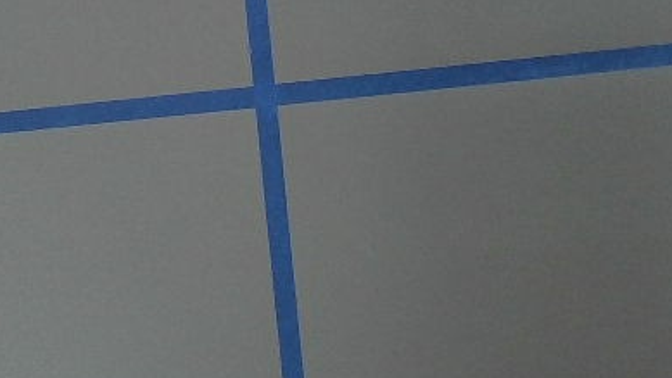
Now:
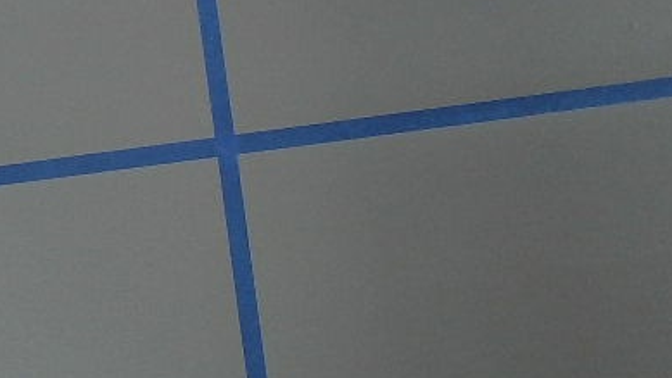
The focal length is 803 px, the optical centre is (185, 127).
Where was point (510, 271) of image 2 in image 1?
[568, 241]
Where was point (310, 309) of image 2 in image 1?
[350, 275]
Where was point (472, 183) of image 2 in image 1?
[532, 144]
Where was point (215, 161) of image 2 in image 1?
[252, 112]
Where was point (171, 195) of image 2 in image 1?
[204, 148]
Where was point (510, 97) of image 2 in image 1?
[579, 51]
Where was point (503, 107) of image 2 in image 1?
[571, 62]
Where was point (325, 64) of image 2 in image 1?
[378, 9]
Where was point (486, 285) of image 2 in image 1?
[542, 255]
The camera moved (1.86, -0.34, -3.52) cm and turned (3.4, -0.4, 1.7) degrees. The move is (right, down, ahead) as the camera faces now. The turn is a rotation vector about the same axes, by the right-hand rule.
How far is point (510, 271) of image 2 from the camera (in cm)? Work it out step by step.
Match in image 1: (568, 241)
Lens distortion: small
Corrected for the turn = (568, 241) rotated by (-3.4, 0.4, -1.7) degrees = (583, 279)
Disparity in x = 583 - 510 = 73 px
Pixels from centre = 583 - 185 = 398 px
Depth = (focal length × move right - pixels from centre × move ahead) / disparity = (803 × 1.86 - 398 × (-3.52)) / 73 = (1493.58 - (-1400.96)) / 73 = 2894.54 / 73 = 39.7 cm
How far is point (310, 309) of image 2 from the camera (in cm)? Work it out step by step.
Match in image 1: (350, 275)
Lens distortion: small
Corrected for the turn = (350, 275) rotated by (-3.4, 0.4, -1.7) degrees = (363, 320)
Disparity in x = 363 - 310 = 53 px
Pixels from centre = 363 - 185 = 178 px
Depth = (focal length × move right - pixels from centre × move ahead) / disparity = (803 × 1.86 - 178 × (-3.52)) / 53 = (1493.58 - (-626.56)) / 53 = 2120.14 / 53 = 40.0 cm
